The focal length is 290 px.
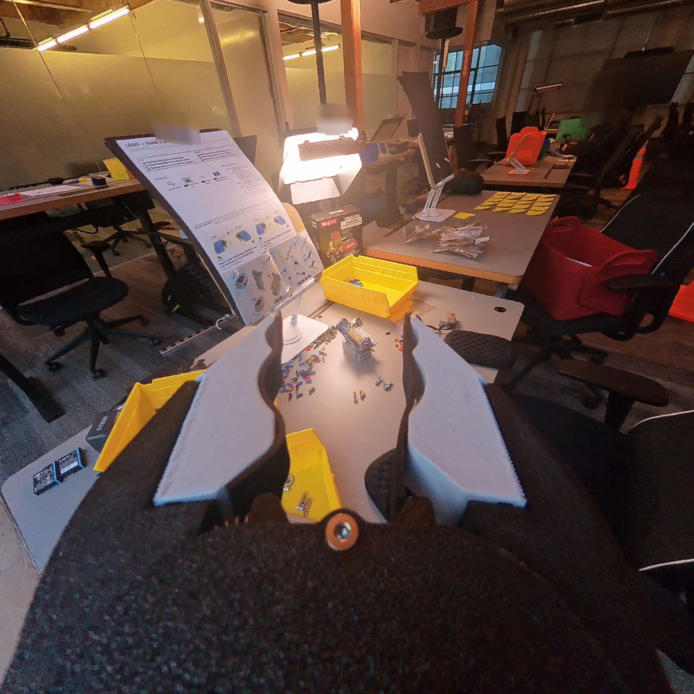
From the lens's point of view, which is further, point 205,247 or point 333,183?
point 333,183

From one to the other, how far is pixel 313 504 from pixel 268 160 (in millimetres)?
5529

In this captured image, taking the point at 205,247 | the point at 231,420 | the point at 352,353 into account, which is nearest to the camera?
the point at 231,420

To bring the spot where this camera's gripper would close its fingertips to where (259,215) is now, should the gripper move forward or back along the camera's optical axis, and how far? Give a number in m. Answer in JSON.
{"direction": "forward", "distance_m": 0.589}

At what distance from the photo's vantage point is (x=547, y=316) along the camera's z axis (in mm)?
1316

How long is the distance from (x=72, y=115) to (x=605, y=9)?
24.650 ft

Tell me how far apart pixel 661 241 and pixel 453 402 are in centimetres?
170.0

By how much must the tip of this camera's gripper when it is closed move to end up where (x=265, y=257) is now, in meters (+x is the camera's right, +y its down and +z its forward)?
(-0.197, -0.203, 0.554)

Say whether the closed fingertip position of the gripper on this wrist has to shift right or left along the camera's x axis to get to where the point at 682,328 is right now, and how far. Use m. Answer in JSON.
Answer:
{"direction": "right", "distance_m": 2.233}

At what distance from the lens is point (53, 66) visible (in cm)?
259.9

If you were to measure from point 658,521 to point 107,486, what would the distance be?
32.74 inches

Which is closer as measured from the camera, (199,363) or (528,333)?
(199,363)

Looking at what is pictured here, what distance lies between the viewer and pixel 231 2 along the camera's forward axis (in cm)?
349.9

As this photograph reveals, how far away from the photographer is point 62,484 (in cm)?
58.0

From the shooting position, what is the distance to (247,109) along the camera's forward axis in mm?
4213

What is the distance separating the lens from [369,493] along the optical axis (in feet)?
1.703

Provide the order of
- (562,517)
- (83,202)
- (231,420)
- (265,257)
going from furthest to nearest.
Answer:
(83,202)
(265,257)
(231,420)
(562,517)

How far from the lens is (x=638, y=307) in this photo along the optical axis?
116.5 cm

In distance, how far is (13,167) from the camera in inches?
101.21

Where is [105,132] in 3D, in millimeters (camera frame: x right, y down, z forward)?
(-2490, -2204, 2996)

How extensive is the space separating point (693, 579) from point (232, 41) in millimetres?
5867

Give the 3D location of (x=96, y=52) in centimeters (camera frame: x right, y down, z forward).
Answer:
(-242.0, -284.2, 281.0)

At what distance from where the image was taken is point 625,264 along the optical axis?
1090 mm

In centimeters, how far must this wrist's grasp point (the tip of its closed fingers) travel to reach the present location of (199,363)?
81.7

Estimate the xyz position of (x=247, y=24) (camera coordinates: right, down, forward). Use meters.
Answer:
(-1.337, -4.316, 3.896)

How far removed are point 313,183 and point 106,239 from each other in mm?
4237
